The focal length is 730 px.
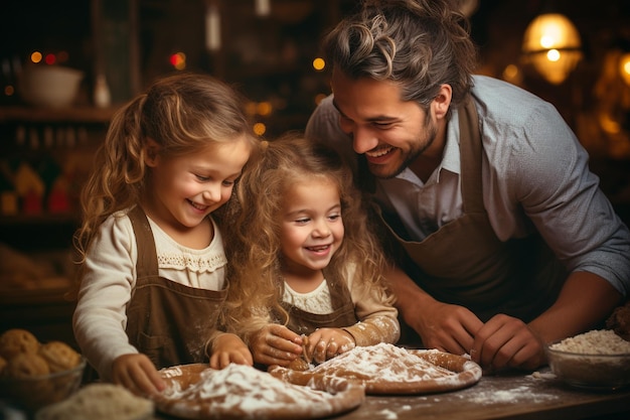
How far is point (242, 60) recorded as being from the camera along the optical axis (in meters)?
4.77

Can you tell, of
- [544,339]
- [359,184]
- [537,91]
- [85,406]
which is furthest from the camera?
[537,91]

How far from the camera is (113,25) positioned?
12.5 ft

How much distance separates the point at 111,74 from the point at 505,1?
3075 millimetres

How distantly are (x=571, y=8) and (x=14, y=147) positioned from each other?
12.4 ft

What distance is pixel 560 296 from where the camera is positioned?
5.58 feet

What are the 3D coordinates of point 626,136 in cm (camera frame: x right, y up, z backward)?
(215, 51, -501)

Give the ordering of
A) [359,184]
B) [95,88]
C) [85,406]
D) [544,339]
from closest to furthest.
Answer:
[85,406], [544,339], [359,184], [95,88]

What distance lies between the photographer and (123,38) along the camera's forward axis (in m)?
3.84

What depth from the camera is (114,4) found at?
382 cm

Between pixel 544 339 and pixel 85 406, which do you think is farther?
pixel 544 339

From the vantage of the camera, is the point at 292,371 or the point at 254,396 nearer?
the point at 254,396

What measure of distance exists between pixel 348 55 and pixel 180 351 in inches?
30.2

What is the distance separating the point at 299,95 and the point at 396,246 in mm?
3003

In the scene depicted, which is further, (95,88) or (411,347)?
(95,88)

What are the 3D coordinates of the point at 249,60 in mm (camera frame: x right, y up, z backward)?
(-434, 980, -4777)

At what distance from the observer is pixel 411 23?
1.74 meters

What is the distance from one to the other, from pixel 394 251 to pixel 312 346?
481mm

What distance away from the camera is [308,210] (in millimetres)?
1736

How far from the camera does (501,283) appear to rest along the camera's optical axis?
197 cm

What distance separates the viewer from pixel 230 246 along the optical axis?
1.73m

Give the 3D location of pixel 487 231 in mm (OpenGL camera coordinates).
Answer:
(442, -54, -1859)

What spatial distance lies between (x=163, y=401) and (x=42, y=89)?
8.73ft
